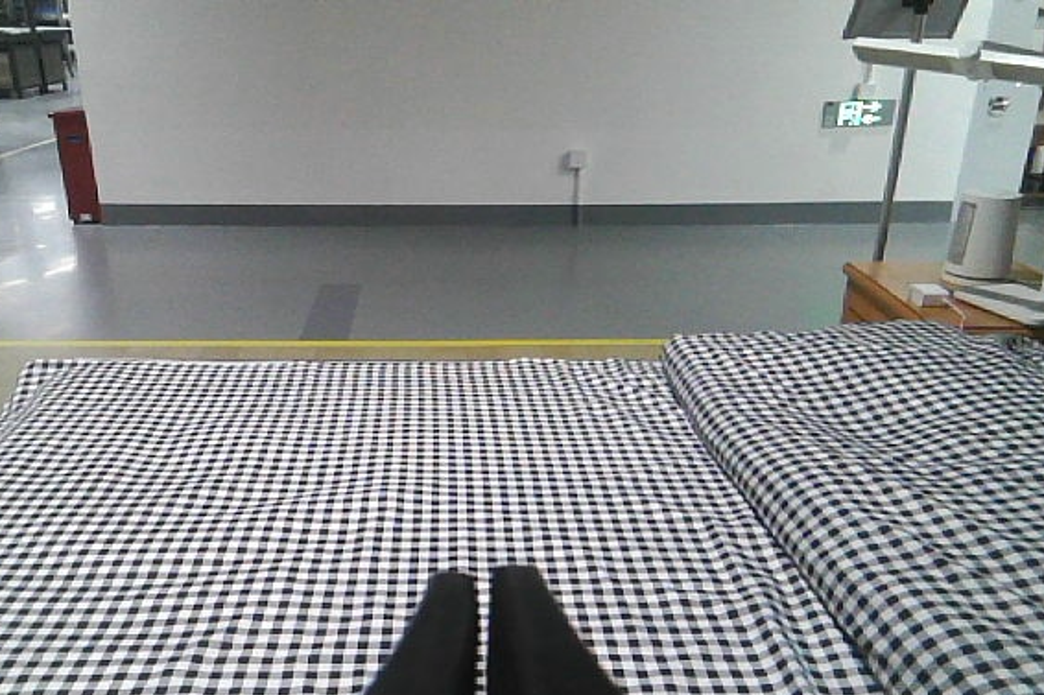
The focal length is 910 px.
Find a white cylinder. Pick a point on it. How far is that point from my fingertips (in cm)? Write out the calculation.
Where the fingertips would meet: at (484, 632), depth ≈ 12.0 cm
White cylinder: at (985, 222), depth ≈ 186.3 cm
Ahead = object depth − fingertip depth = 186.3 − 12.0 = 174.3 cm
Right of the fingertips ≈ 101.9 cm
Down from the fingertips ≈ -40.2 cm
Straight-line distance = √(ahead² + right² + down²) = √(174.3² + 101.9² + (-40.2)²) = 205.9 cm
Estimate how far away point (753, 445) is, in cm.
111.4
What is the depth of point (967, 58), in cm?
161.0
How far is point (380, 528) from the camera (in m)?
1.031
